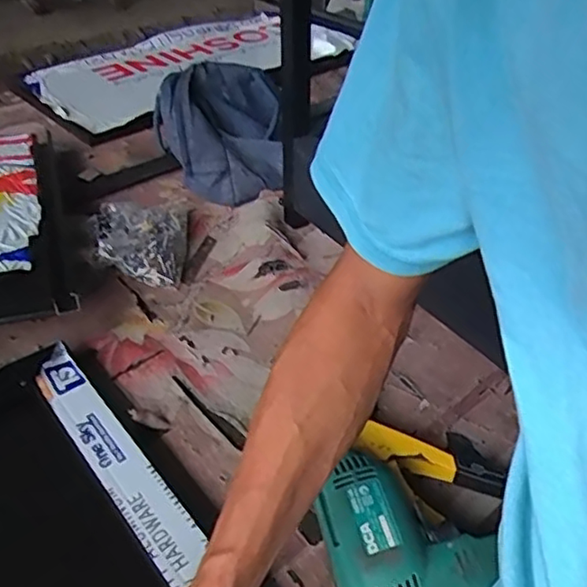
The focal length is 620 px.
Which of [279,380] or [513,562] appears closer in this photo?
[513,562]

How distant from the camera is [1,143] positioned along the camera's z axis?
3.151ft

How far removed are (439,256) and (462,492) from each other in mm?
261

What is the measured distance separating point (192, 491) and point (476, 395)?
283 mm

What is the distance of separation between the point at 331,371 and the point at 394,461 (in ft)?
0.570

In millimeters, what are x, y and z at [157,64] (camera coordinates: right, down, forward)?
(-274, -462, 1259)

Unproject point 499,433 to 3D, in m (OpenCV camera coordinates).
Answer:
(0.190, 0.129, 0.571)

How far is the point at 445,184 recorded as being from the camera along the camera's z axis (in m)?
0.314

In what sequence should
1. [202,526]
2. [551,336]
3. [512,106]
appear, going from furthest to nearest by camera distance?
[202,526] → [551,336] → [512,106]

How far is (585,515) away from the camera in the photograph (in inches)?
10.30

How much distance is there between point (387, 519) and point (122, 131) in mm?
820

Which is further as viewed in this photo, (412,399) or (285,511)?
(412,399)

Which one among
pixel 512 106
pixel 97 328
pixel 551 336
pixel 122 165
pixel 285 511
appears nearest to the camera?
pixel 512 106

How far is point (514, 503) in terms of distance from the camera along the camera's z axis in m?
0.317

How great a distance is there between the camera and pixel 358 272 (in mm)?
403

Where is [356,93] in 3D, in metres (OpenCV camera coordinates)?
(0.036, -0.115, 0.354)

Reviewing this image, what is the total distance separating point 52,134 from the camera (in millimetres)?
1019

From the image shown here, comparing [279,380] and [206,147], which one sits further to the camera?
[206,147]

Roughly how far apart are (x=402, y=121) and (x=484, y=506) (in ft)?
1.131

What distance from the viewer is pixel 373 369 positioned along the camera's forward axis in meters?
0.408

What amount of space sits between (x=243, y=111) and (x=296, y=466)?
68.5cm

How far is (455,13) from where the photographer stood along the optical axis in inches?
9.47

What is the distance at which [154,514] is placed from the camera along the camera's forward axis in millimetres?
493
